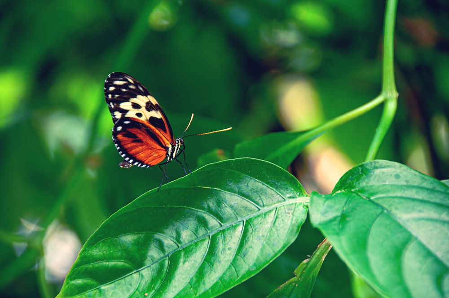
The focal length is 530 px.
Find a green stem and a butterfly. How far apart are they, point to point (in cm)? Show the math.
Green stem: at (343, 118), depth ~ 21.9 cm
Butterfly: at (142, 125), depth ~ 22.4 cm
Offset in the image plane ~ 8.4 cm
Depth offset = 22.4 - 21.9 = 0.5 cm
Total distance = sqrt(offset in the image plane**2 + depth offset**2) = sqrt(8.4**2 + 0.5**2) = 8.4 cm
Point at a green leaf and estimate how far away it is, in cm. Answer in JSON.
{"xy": [275, 146], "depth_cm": 22.2}
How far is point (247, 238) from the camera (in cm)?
17.3
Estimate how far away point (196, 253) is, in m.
0.174
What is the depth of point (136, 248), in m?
0.174
